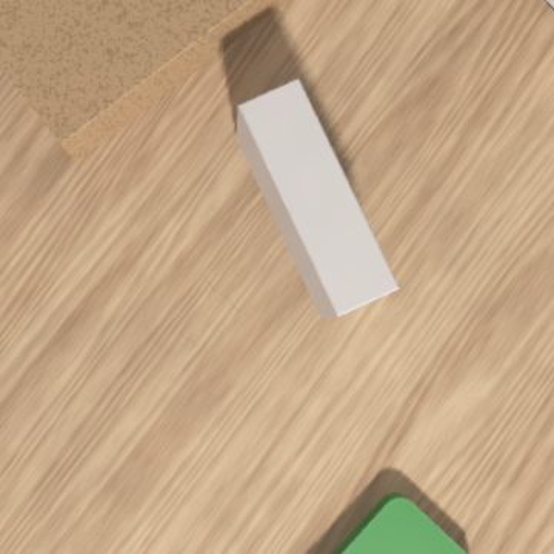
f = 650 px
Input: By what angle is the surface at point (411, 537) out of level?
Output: 0 deg
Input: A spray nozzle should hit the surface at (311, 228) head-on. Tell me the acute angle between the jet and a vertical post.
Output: 0 deg
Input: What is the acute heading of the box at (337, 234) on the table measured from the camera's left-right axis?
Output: 65 deg
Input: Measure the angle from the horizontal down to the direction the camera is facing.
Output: 83 deg
